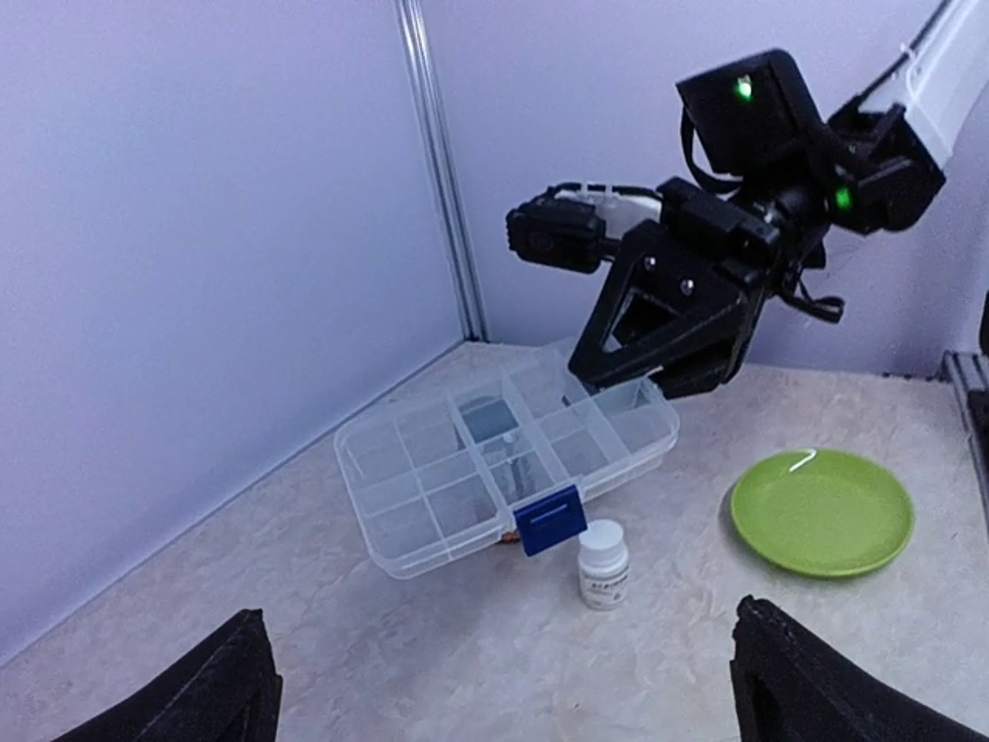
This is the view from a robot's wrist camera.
I'm trying to figure out the layout here. Is the green plate at column 825, row 513 on the left or the right of the small white bottle in the photo?
right
Quick one: is the blue latch right or left of the gripper in the frame?
right
Which way, closer to the camera or farther from it, must the blue latch be carried to arrive at the small white bottle?
farther
If the robot picked up the green plate at column 825, row 513 and set it down at the blue latch, would the object move farther from the camera or closer to the camera?
closer
